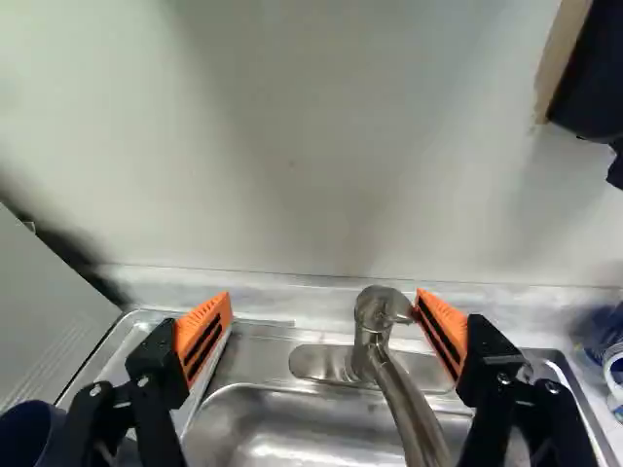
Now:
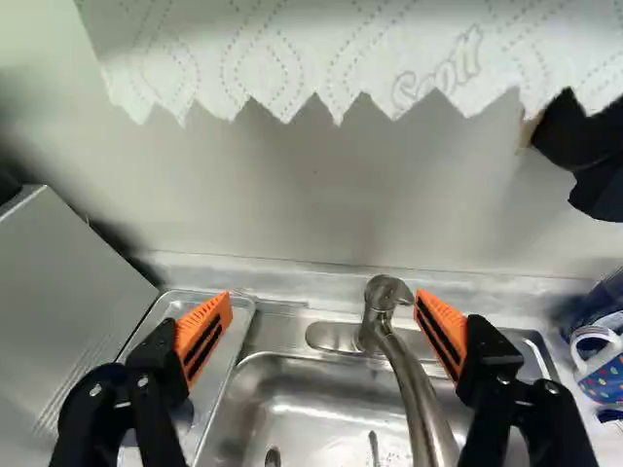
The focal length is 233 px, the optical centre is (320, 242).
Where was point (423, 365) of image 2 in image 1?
[427, 396]
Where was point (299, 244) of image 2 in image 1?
[280, 253]
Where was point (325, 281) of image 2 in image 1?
[312, 297]
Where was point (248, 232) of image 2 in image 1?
[222, 239]
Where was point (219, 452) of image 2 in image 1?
out of view
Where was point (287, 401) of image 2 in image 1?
[270, 442]
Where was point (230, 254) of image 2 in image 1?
[203, 267]
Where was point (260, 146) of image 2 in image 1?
[226, 132]
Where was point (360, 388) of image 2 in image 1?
[356, 425]
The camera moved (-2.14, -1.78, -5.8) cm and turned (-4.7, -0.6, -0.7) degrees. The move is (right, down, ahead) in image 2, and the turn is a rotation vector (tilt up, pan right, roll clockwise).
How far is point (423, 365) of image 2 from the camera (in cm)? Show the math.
In image 1: (427, 396)
Lens distortion: small
Corrected for the turn = (427, 396) rotated by (4.7, 0.6, 0.7) degrees = (423, 372)
Shift in y = 372 - 365 = 7 px, too small to triangulate
Depth ≈ 41.1 cm
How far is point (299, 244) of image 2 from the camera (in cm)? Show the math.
In image 1: (280, 253)
Lens distortion: small
Corrected for the turn = (280, 253) rotated by (4.7, 0.6, 0.7) degrees = (283, 233)
Shift in x = 283 - 299 = -16 px
Pixels from centre = 283 - 320 = -37 px
Depth = (focal length × move right - pixels from centre × move ahead) / shift = (233 × (-2.14) - (-37) × (-5.8)) / (-16) = (-498.62 - 214.6) / (-16) = -713.22 / (-16) = 44.6 cm
